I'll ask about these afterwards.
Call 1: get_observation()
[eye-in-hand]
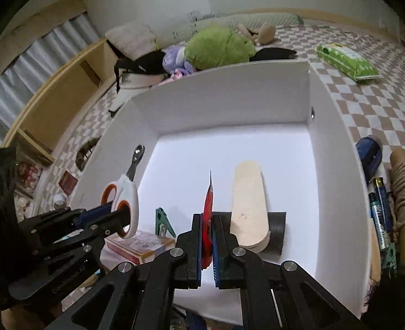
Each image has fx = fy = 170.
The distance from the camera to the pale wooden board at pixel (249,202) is 15.6 cm.
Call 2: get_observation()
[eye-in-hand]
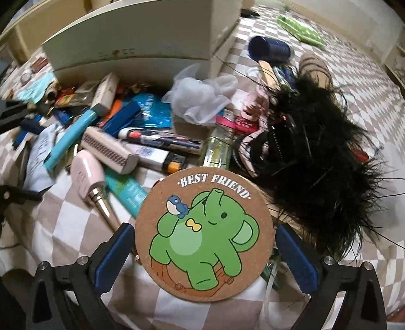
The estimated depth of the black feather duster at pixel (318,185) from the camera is 9.2 cm.
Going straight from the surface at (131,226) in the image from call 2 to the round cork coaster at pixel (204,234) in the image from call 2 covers 5.0 cm.
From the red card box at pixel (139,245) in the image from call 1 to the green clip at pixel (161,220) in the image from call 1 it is 5.9 cm.
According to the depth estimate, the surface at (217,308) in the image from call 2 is 8.9 cm from the camera.
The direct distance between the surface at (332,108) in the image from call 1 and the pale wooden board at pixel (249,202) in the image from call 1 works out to 12.4 cm.
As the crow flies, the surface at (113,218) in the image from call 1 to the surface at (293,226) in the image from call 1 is 19.4 cm.
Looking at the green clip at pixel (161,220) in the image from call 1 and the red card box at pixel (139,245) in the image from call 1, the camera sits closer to the red card box.
